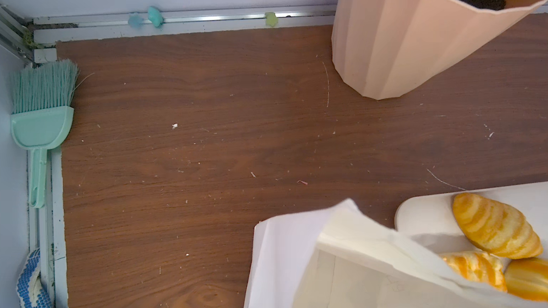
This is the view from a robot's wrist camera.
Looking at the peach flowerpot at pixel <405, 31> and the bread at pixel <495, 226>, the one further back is the bread.
